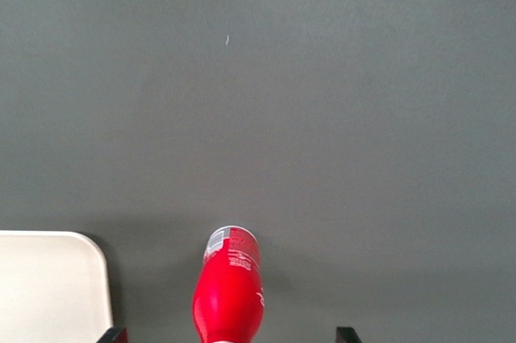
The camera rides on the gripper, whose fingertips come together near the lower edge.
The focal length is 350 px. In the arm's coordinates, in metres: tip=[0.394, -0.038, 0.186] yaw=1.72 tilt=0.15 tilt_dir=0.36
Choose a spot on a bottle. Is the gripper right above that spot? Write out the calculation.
Bottle: pixel (228, 299)
Where the gripper would land: (233, 213)
Error right in the picture ~ -0.001 m
Error up in the picture ~ -0.023 m
Picture right, in the arm's axes = (cos(yaw), sin(yaw)) = (cos(1.72), sin(1.72)) = (-0.149, 0.989)
Picture up, in the arm's axes = (-sin(yaw), cos(yaw)) = (-0.989, -0.149)
Move = error right * picture right + error up * picture up = -0.001 * (-0.149, 0.989) + (-0.023) * (-0.989, -0.149) = (0.023, 0.002) m
Goal = tip + move = (0.394, -0.038) + (0.023, 0.002) = (0.417, -0.036) m
Length of the move = sqrt(0.023**2 + 0.002**2) = 0.023 m
Lined up (within 0.02 m)? 0.023 >= 0.02, so no
